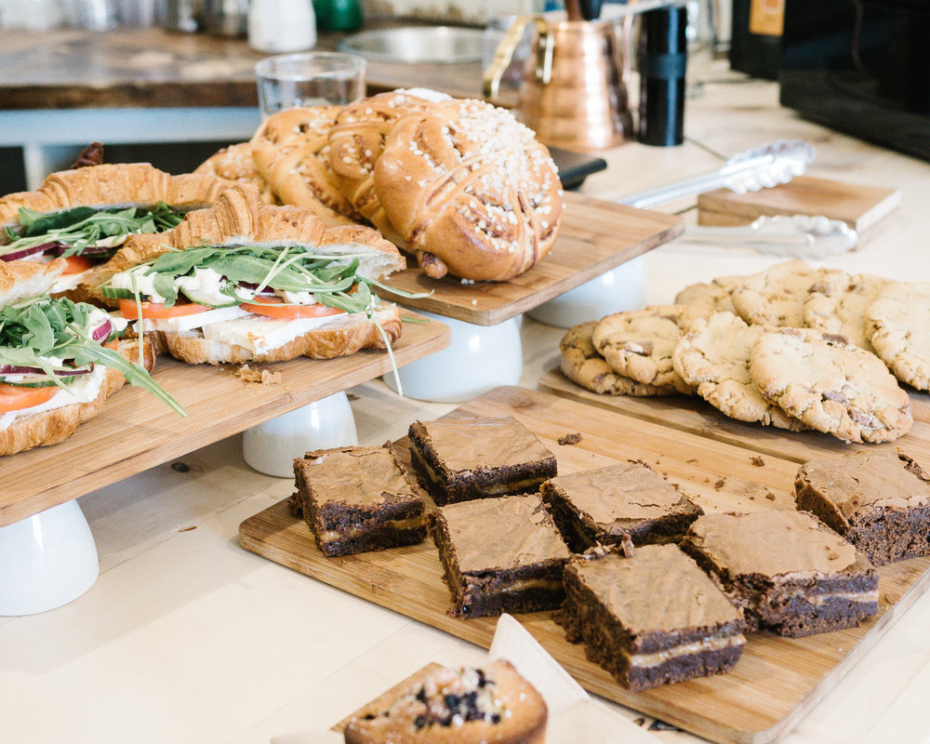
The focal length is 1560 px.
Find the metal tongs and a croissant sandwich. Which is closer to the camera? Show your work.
Metal tongs: pixel (738, 173), depth ≈ 108.3 cm
Croissant sandwich: pixel (256, 285), depth ≈ 77.3 cm
Comparison: 77.3 < 108.3
Answer: croissant sandwich
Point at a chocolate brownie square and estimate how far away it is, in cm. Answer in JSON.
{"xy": [786, 570], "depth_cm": 64.6}
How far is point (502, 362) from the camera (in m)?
0.857
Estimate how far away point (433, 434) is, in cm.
74.5
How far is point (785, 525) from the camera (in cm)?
67.5
